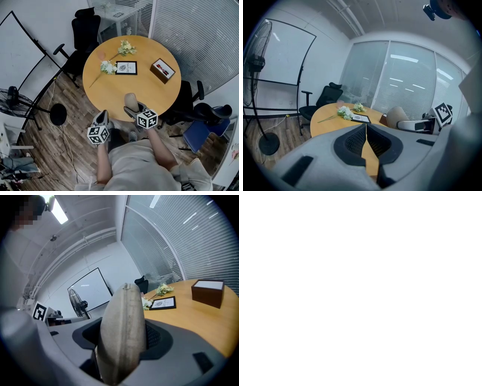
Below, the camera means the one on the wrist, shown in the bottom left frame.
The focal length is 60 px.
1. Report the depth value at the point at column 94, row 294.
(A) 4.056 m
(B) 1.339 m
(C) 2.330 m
B
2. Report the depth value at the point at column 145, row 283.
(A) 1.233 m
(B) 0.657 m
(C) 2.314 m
A
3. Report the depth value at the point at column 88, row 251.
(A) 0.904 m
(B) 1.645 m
B
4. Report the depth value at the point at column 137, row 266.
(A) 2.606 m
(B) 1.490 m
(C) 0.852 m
B
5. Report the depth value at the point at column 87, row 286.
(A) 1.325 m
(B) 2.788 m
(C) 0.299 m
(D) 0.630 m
A
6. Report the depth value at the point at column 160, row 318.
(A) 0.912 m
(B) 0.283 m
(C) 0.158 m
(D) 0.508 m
B
